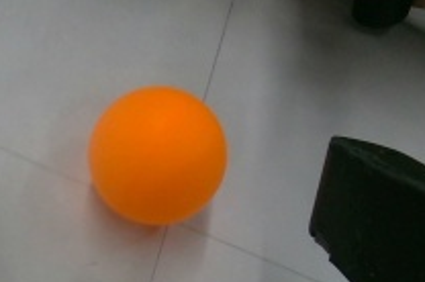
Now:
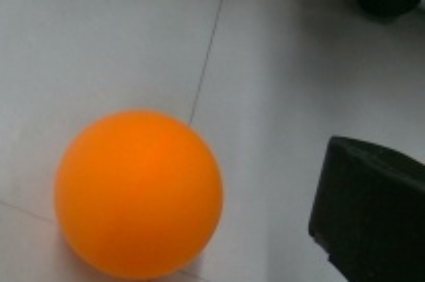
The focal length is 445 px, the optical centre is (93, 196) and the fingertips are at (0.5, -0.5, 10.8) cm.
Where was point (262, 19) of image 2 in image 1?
[266, 28]
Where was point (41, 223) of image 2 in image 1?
[75, 184]
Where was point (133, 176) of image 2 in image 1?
[154, 134]
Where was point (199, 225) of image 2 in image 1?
[205, 182]
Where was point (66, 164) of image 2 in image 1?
[99, 127]
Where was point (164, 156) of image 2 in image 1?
[180, 120]
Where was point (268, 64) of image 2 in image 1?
[272, 67]
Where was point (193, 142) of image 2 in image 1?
[204, 113]
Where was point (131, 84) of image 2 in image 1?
[151, 77]
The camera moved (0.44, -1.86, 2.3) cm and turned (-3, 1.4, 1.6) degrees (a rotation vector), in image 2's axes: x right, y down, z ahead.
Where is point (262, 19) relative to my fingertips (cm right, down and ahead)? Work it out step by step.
Match in image 1: (266, 28)
Lens distortion: small
Corrected for the turn = (266, 28) rotated by (3, -1.4, -1.6) degrees = (252, -2)
Disparity in y = -2 - 19 = -21 px
Pixels from centre = -2 - 196 = -198 px
Depth = (focal length × move down - pixels from centre × move ahead) / disparity = (445 × (-1.86) - (-198) × 2.3) / (-21) = (-827.7 - (-455.4)) / (-21) = -372.3 / (-21) = 17.7 cm
Right of the camera = (x - centre x) × depth / focal length = (262 - 93) × 17.7 / 445 = 6.7 cm
Down from the camera = (y - centre y) × depth / focal length = (19 - 196) × 17.7 / 445 = -7.0 cm
Offset = (right, down, depth) - fingertips = (6.7, -7.0, 17.7) - (0.5, -0.5, 10.8) = (6.2, -6.5, 6.9) cm
Between the fingers? no
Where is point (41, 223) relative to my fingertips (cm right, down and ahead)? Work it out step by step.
Match in image 1: (75, 184)
Lens distortion: small
Corrected for the turn = (75, 184) rotated by (3, -1.4, -1.6) degrees = (63, 161)
Disparity in y = 161 - 223 = -62 px
Pixels from centre = 161 - 196 = -35 px
Depth = (focal length × move down - pixels from centre × move ahead) / disparity = (445 × (-1.86) - (-35) × 2.3) / (-62) = (-827.7 - (-80.5)) / (-62) = -747.2 / (-62) = 12.1 cm
Right of the camera = (x - centre x) × depth / focal length = (41 - 93) × 12.1 / 445 = -1.4 cm
Down from the camera = (y - centre y) × depth / focal length = (223 - 196) × 12.1 / 445 = 0.7 cm
Offset = (right, down, depth) - fingertips = (-1.4, 0.7, 12.1) - (0.5, -0.5, 10.8) = (-1.9, 1.2, 1.3) cm
Between the fingers? maybe
